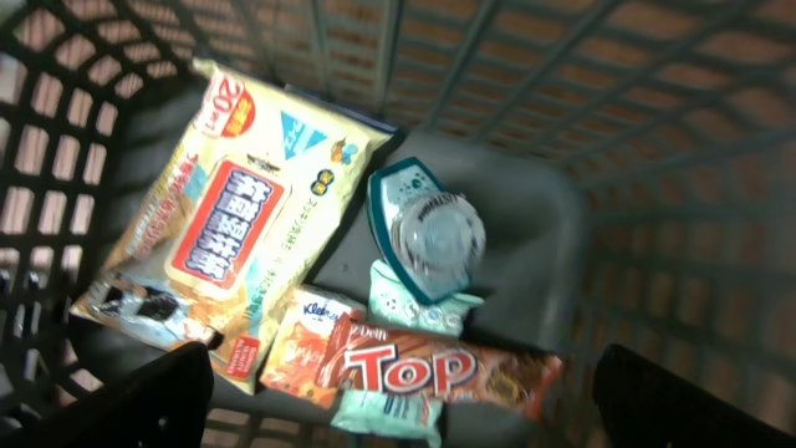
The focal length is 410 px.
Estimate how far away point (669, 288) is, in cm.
23.5
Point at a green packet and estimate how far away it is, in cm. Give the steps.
Pixel: (388, 416)
Edge pixels: (341, 405), (435, 423)
Size in pixels = √((435 − 341)² + (423 − 405)²) = 96 px
Physical size ≈ 6.8 cm
Depth = focal length × physical size / size in pixels = 410 × 6.8 / 96 = 29.0 cm
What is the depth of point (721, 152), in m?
0.198
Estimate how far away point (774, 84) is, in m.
0.154
